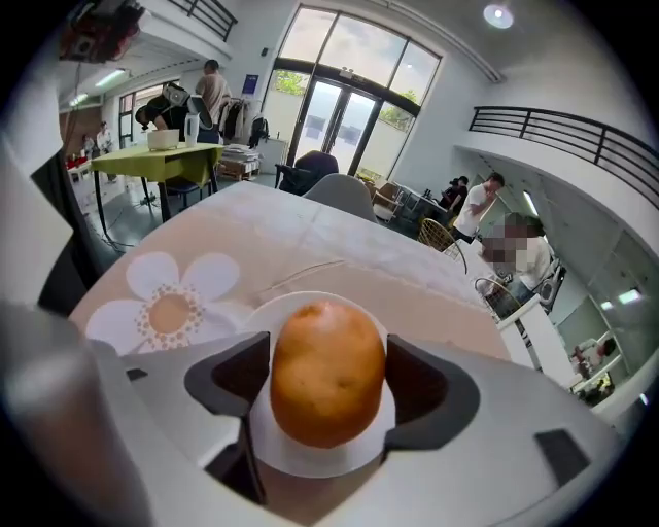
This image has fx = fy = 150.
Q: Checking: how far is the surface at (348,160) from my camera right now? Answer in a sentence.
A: The camera sees the surface at (348,160) at a depth of 3.47 m.
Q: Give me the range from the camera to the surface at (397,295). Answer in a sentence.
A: The camera sees the surface at (397,295) at a depth of 0.22 m.
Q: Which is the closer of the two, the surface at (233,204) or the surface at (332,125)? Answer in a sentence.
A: Comparing the surface at (233,204) and the surface at (332,125), the smaller distance from the camera belongs to the surface at (233,204).
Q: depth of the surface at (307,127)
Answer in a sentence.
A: From where the picture was taken, the surface at (307,127) is about 2.95 m away.
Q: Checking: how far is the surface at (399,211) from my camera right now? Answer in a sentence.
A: Measured from the camera, the surface at (399,211) is 2.96 m away.
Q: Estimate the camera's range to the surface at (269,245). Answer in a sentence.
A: Measured from the camera, the surface at (269,245) is 0.21 m away.
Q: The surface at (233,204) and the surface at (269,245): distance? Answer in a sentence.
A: A string stretched from the surface at (233,204) to the surface at (269,245) would measure 0.14 m.
